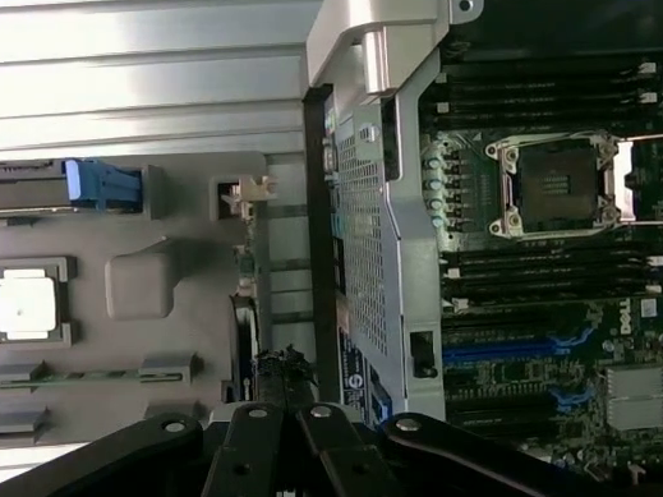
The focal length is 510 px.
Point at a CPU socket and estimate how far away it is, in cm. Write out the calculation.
Location: (556, 176)
Edge pixels: (501, 188), (614, 183)
Span in pixels = sqrt((614 - 501)**2 + (188 - 183)**2) = 113 px
Physical span ~ 8.1 cm
Distance = focal length * physical span / span in pixels = 510 * 8.1 / 113 = 36.6 cm
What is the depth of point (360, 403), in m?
0.363
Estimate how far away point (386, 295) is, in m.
0.230
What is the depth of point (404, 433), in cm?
10.0
